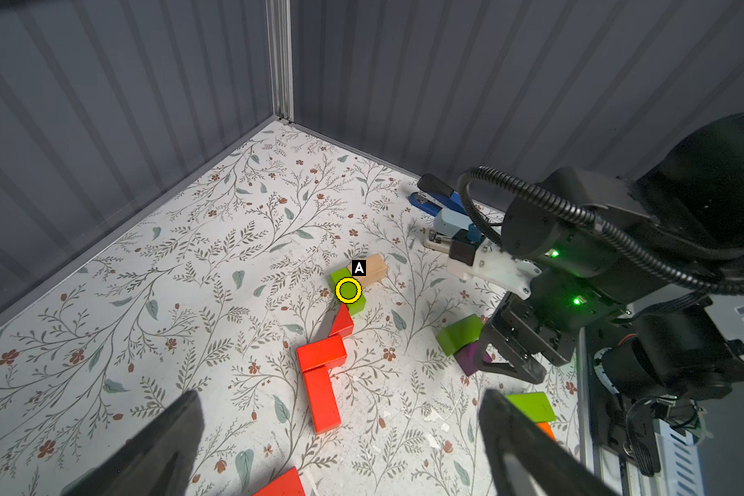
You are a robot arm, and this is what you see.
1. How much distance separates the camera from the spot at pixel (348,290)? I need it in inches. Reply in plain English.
Maybe 16.2 inches.
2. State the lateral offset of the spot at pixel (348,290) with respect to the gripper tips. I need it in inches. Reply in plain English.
I'd say 0.6 inches to the right.
